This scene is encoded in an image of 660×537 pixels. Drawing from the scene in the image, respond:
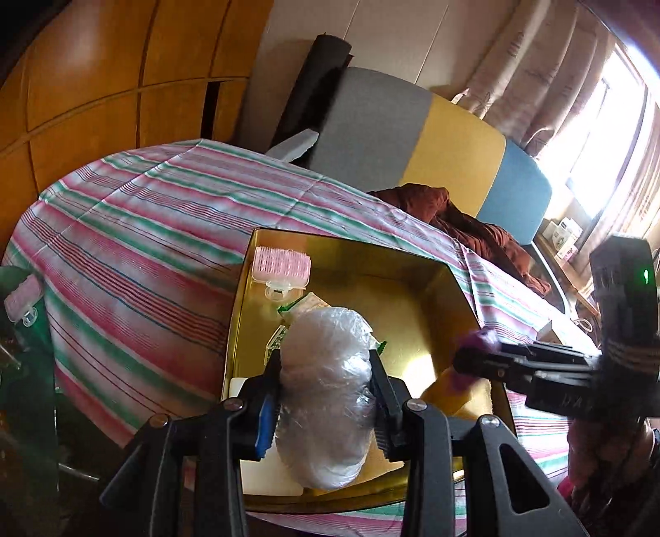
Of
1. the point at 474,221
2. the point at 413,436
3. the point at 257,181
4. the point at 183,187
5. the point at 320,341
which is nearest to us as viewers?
the point at 413,436

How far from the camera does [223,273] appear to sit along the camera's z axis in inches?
11.32

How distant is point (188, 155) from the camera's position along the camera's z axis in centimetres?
47.1

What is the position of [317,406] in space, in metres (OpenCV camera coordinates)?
(-0.002, 0.043, 0.087)

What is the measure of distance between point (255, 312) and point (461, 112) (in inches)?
43.33

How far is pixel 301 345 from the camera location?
0.305 ft

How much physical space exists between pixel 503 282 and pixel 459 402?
1.460 ft

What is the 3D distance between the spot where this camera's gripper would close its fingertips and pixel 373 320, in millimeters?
182

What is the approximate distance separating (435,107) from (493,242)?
2.027ft

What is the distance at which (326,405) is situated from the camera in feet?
0.282

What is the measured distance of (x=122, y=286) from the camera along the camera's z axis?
22.6 centimetres

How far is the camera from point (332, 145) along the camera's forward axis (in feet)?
3.013

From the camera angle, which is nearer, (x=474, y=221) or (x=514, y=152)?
(x=474, y=221)

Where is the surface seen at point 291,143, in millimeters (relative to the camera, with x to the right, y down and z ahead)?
(-105, -465, 717)

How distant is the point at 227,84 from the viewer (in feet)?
2.564

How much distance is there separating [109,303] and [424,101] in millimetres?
1144

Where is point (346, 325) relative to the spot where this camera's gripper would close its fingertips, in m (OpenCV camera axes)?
(0.009, -0.020, -0.032)

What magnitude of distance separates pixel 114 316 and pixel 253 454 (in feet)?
0.807

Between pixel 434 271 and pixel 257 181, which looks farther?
pixel 257 181

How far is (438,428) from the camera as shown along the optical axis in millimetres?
62

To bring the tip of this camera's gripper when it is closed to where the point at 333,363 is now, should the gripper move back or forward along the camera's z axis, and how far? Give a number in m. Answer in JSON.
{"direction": "back", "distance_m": 0.041}

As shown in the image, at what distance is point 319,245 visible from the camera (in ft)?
1.024

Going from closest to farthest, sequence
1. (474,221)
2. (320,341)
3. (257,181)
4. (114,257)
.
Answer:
1. (320,341)
2. (114,257)
3. (257,181)
4. (474,221)

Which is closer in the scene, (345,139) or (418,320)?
(418,320)

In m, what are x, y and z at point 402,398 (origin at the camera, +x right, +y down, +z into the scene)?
(0.028, 0.040, 0.083)

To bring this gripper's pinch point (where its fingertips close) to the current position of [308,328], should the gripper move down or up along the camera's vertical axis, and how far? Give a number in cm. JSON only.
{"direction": "up", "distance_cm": 2.0}

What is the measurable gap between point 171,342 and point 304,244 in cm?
18.9
